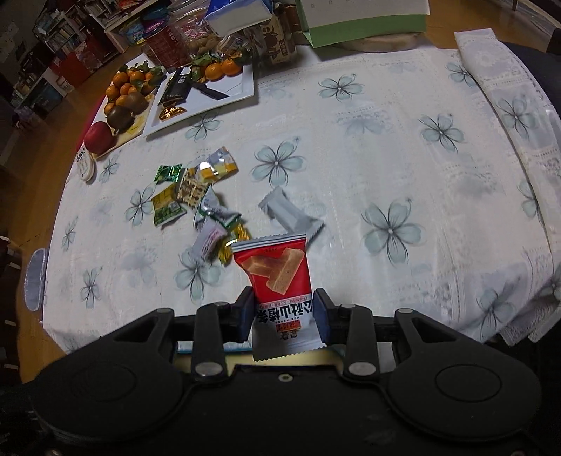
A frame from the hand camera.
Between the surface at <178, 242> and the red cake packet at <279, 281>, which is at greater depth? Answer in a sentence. The surface at <178, 242> sits farther back.
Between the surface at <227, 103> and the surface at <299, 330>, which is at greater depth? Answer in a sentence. The surface at <227, 103> sits farther back.
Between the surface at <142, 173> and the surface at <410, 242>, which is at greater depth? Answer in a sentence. The surface at <142, 173> sits farther back.
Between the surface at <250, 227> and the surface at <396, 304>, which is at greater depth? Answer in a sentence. The surface at <250, 227> sits farther back.
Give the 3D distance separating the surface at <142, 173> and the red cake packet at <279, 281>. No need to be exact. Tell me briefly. roughly 42 cm
